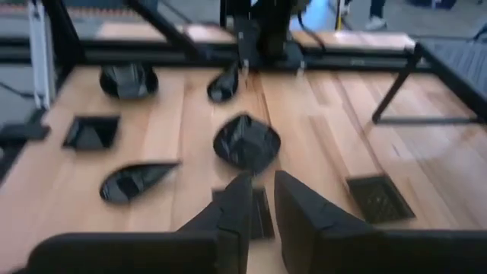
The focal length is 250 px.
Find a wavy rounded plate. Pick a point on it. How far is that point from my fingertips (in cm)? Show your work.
Where the fingertips would meet: at (265, 180), depth ≈ 10.9 cm
Wavy rounded plate: at (245, 142), depth ≈ 32.2 cm
Ahead = object depth - fingertip depth = 32.2 - 10.9 = 21.3 cm
Right of the fingertips ≈ -0.6 cm
Down from the fingertips ≈ -1.3 cm
Straight-line distance = √(ahead² + right² + down²) = √(21.3² + (-0.6)² + (-1.3)²) = 21.3 cm
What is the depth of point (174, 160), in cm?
32.4
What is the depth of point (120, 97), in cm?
39.6
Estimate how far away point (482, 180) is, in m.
0.344
